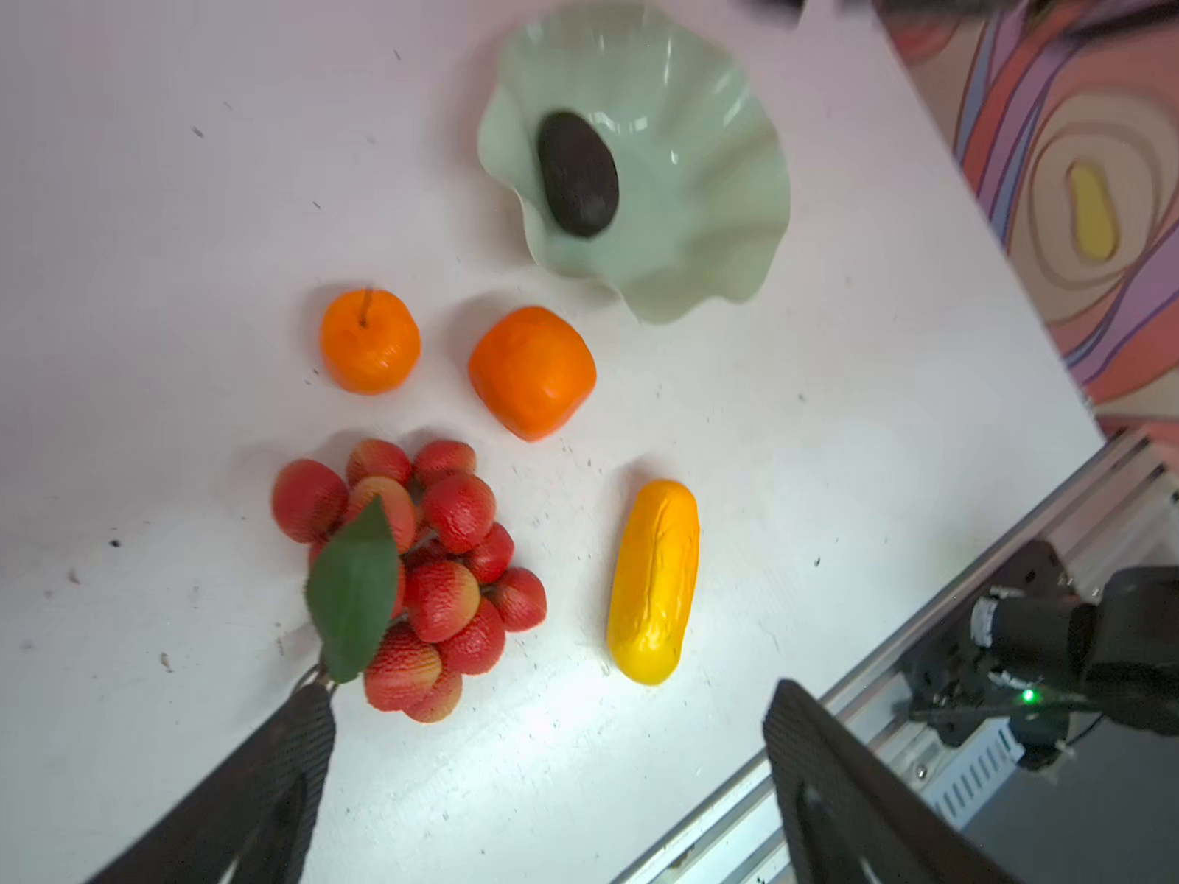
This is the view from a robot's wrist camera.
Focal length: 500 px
As the camera sees it, on which side, right or left, is the smaller orange at (368, 326) free to be touched without a sideways swipe also catching the dark bumpy avocado?
left
If tape were laid horizontally from the left edge of the picture, which would it reach using less tape, the smaller orange at (368, 326) or the dark bumpy avocado?
the smaller orange
